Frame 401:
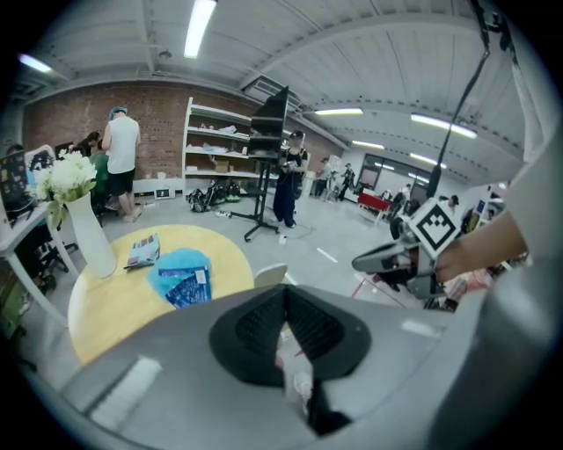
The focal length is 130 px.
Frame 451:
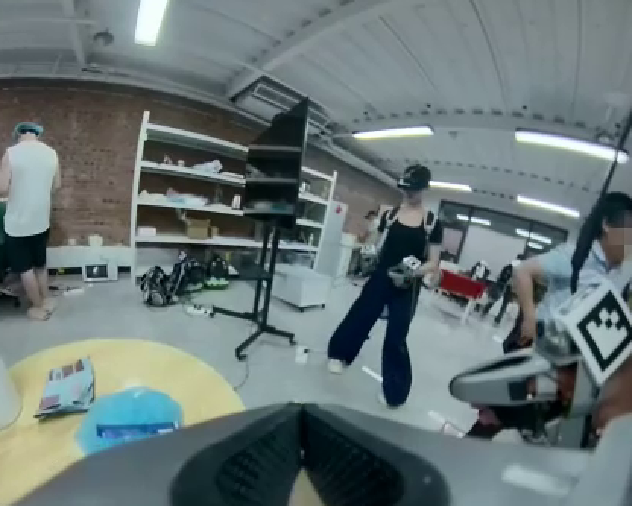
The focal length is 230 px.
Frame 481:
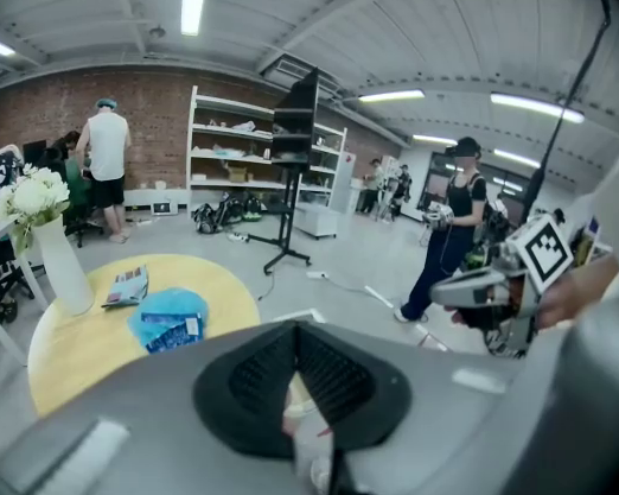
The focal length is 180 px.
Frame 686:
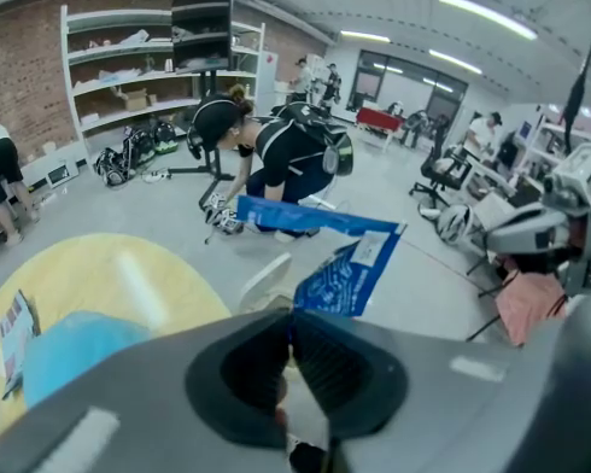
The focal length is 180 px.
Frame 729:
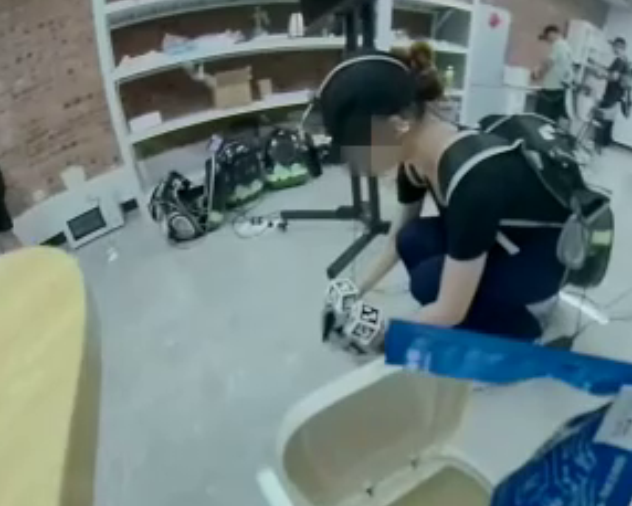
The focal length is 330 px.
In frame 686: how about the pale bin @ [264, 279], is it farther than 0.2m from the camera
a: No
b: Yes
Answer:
b
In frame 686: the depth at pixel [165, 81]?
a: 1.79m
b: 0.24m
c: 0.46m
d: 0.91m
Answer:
a
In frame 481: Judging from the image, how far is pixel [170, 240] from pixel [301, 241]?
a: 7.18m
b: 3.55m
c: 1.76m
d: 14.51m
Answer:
c
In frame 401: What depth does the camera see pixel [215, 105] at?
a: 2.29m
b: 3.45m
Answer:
a
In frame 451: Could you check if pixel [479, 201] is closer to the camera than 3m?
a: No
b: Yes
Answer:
a
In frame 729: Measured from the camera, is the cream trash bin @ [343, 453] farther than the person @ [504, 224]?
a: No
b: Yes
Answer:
a
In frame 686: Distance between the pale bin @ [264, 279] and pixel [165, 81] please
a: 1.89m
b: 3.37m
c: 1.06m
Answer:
b
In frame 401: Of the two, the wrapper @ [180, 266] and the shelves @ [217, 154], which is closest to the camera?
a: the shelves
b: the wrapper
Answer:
b
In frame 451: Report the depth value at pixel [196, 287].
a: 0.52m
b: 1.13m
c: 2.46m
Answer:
c
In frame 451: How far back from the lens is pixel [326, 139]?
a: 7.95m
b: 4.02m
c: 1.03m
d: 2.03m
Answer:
b
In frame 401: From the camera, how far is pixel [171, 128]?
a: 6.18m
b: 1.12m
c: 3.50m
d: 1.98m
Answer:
d
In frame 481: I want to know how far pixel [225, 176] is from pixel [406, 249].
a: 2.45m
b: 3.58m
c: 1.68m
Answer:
b
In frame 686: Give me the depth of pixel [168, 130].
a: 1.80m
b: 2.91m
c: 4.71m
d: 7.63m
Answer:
a
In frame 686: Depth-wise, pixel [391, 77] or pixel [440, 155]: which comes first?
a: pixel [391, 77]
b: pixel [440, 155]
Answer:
b
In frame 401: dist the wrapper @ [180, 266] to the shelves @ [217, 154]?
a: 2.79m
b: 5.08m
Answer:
a
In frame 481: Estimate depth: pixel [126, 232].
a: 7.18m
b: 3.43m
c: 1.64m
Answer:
c
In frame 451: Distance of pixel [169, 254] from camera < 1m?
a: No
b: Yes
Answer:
a
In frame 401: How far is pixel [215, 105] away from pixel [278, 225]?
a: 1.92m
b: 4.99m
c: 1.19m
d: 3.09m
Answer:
d
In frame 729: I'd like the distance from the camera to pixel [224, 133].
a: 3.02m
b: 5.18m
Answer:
a
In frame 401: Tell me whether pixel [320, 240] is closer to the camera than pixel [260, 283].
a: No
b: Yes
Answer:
a
